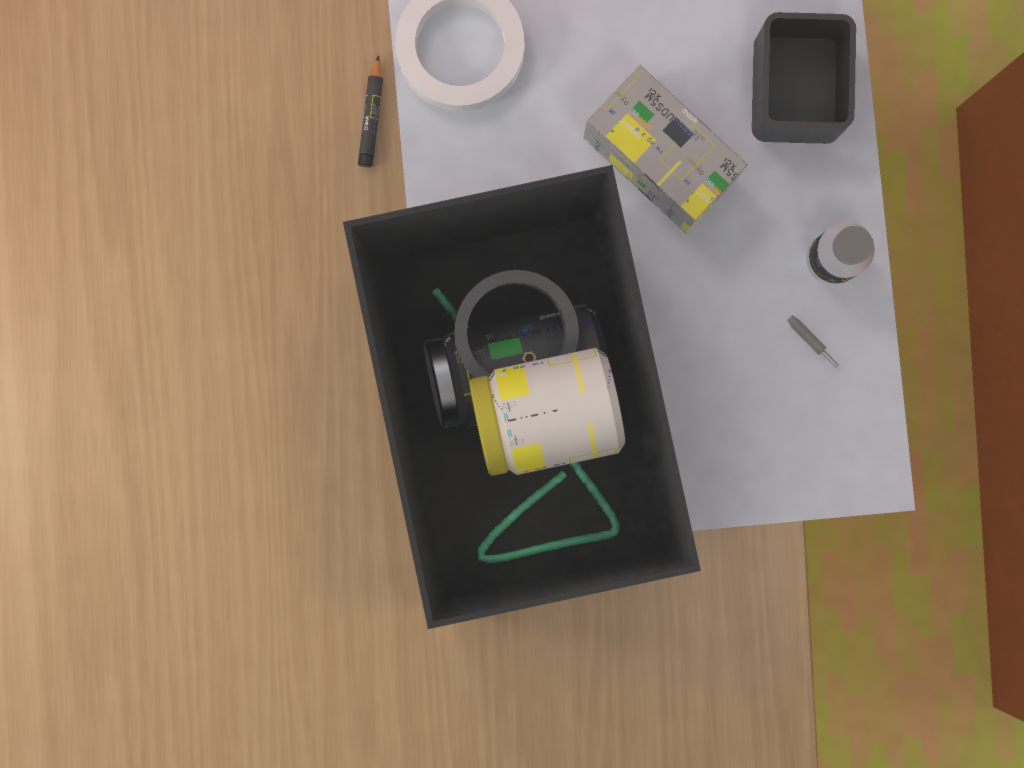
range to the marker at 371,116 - 1.46 meters
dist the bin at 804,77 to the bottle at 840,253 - 0.19 meters
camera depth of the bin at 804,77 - 1.47 meters
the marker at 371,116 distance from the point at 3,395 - 0.39 meters
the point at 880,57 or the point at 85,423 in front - the point at 85,423
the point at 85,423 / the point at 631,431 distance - 0.46 meters
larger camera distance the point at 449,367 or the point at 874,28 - the point at 874,28
